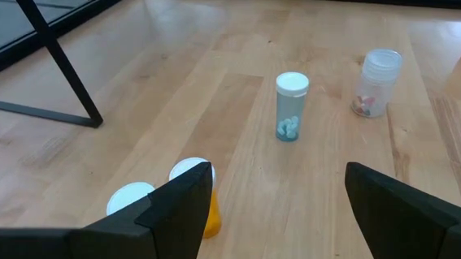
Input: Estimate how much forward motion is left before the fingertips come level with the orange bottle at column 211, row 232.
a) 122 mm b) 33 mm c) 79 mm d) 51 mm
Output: d)
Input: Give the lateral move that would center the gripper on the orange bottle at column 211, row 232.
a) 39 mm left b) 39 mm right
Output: a)
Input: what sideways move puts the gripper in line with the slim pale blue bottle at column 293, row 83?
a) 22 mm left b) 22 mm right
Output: b)
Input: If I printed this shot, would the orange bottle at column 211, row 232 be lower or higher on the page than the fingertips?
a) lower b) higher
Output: a)
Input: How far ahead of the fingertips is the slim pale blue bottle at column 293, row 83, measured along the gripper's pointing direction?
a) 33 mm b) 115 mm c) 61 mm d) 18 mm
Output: b)
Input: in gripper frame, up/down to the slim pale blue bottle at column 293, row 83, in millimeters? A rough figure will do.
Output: 19 mm up
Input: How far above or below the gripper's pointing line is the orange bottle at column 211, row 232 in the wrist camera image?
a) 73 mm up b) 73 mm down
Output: b)
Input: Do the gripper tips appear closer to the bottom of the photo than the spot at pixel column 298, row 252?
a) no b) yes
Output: a)
